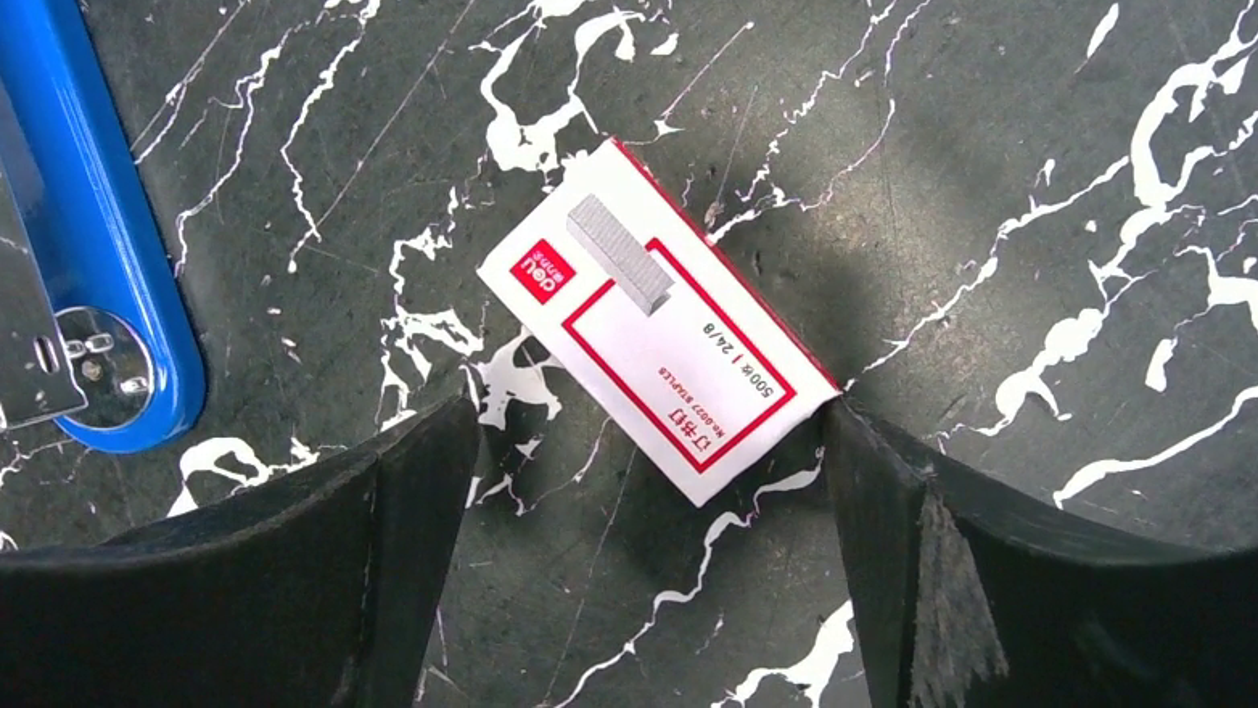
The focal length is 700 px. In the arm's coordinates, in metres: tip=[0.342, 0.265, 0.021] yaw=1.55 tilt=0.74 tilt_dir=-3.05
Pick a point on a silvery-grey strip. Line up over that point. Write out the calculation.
Silvery-grey strip: at (599, 232)
Spot straight below the gripper: (646, 411)
Error right in the image: about -0.009 m
Error up in the image: about 0.038 m
Image right, in the arm's axes = (cos(yaw), sin(yaw)) = (cos(1.55), sin(1.55)) = (0.021, 1.000)
Image up, in the arm's axes = (-sin(yaw), cos(yaw)) = (-1.000, 0.021)
Move = error right * image right + error up * image up = -0.009 * (0.021, 1.000) + 0.038 * (-1.000, 0.021) = (-0.038, -0.008) m
Goal = tip + move = (0.342, 0.265) + (-0.038, -0.008) = (0.304, 0.257) m
Distance to move = sqrt((-0.038)^2 + (-0.008)^2) = 0.039 m
Already lined up (within 0.02 m)? 0.039 >= 0.02, so no
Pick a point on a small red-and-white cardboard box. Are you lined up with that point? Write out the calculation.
Small red-and-white cardboard box: at (608, 274)
Spot straight below the gripper: (646, 411)
Error right in the image: about -0.008 m
Error up in the image: about 0.030 m
Image right, in the arm's axes = (cos(yaw), sin(yaw)) = (cos(1.55), sin(1.55)) = (0.021, 1.000)
Image up, in the arm's axes = (-sin(yaw), cos(yaw)) = (-1.000, 0.021)
Move = error right * image right + error up * image up = -0.008 * (0.021, 1.000) + 0.030 * (-1.000, 0.021) = (-0.030, -0.007) m
Goal = tip + move = (0.342, 0.265) + (-0.030, -0.007) = (0.312, 0.258) m
Distance to move = sqrt((-0.030)^2 + (-0.007)^2) = 0.031 m
Lined up (within 0.02 m)? 0.031 >= 0.02, so no
